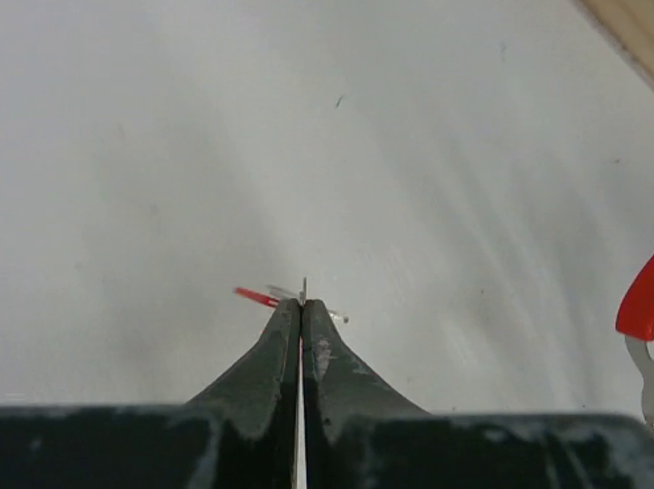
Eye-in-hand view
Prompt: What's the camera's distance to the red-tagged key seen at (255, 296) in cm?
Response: 24.8cm

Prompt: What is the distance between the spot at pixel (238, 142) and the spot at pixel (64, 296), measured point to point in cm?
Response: 11.1cm

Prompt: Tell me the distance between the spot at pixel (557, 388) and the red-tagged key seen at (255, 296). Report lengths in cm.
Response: 18.2cm

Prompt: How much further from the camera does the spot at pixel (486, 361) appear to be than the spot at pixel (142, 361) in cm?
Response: 6.2cm

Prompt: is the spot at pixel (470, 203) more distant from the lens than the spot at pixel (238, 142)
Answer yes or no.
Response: yes

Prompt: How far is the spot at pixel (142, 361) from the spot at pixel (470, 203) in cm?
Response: 20.0cm

